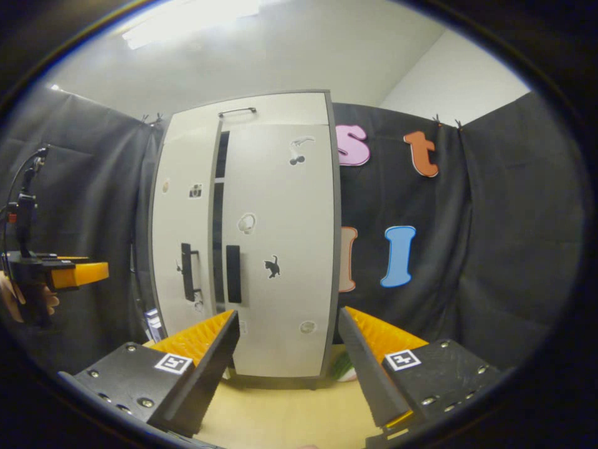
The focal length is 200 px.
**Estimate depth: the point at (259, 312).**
46.0 cm

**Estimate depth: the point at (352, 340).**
10.8 cm

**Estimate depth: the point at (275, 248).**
46.5 cm

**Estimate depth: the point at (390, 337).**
9.2 cm

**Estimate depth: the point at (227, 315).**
13.4 cm

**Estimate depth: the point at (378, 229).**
83.1 cm

